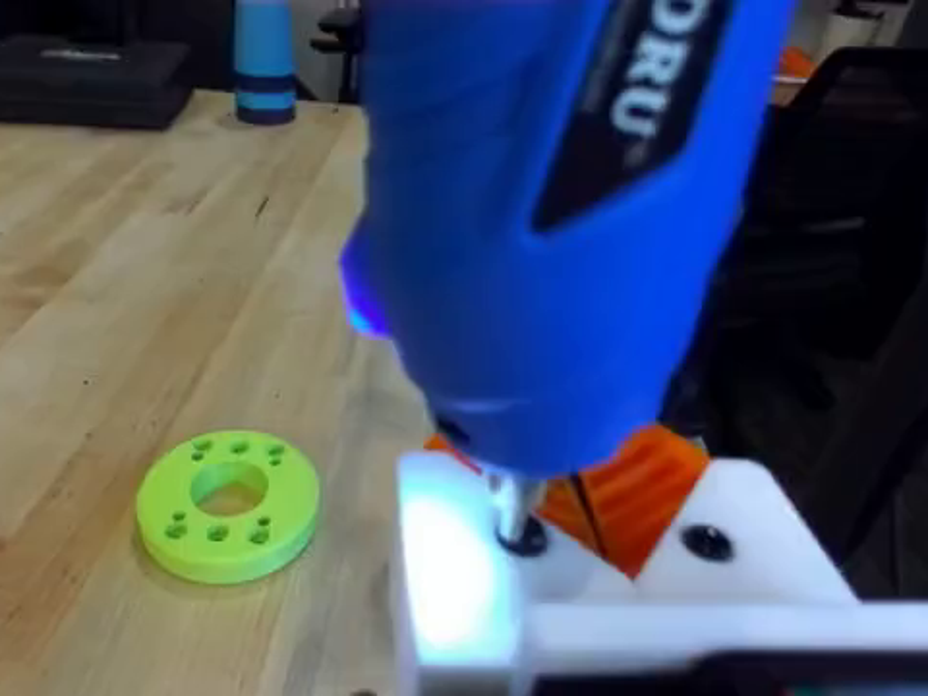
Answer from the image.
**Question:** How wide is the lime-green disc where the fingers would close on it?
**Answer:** Approximately 0.085 m.

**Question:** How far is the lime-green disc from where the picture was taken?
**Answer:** The lime-green disc sits about 0.316 m away.

